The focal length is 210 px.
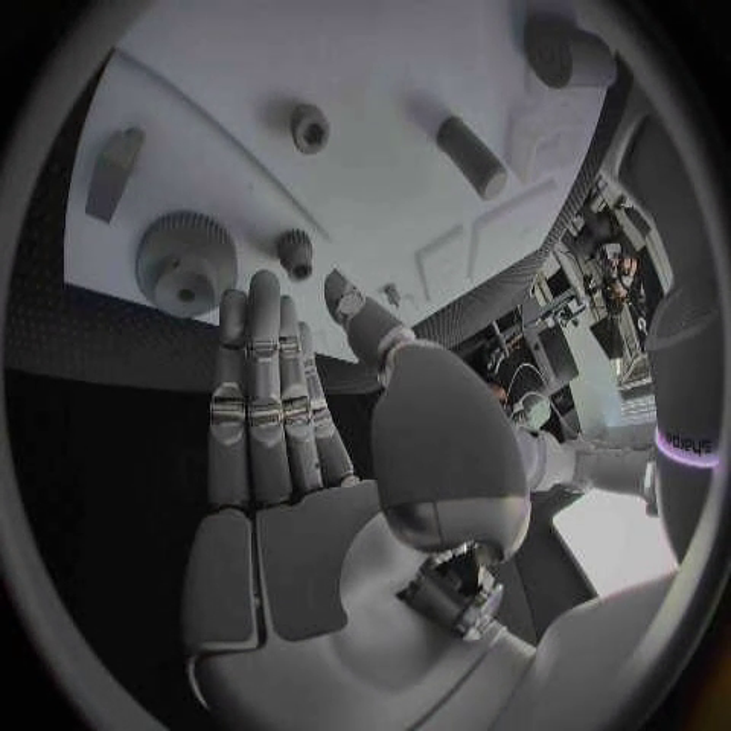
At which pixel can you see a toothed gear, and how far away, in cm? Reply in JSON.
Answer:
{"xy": [183, 270], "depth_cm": 7.1}

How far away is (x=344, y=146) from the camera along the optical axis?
7.6 cm

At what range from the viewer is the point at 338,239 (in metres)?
0.131

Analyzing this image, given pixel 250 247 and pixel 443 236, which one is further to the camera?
pixel 443 236

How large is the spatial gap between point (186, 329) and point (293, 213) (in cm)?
13.0

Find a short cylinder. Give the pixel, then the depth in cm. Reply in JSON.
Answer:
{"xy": [471, 157], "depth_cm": 6.6}

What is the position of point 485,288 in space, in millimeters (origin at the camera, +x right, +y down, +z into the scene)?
(228, -112, 325)

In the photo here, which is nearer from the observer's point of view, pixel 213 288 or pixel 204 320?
pixel 213 288

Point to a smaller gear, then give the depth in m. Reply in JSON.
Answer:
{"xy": [296, 248], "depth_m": 0.111}

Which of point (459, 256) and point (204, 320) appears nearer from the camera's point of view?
point (204, 320)

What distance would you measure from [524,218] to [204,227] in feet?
0.966

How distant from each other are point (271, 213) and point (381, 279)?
0.122 meters

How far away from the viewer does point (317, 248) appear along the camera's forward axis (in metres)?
0.135

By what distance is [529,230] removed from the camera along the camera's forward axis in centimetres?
19.4

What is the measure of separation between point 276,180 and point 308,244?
39 millimetres

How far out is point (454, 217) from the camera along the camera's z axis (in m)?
0.147

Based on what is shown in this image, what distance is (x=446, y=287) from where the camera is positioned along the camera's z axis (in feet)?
0.842

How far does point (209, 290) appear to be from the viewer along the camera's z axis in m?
0.088

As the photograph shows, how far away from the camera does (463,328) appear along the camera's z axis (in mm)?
528

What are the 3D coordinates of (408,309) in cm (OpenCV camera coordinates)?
(7.0, -6.3, 28.4)
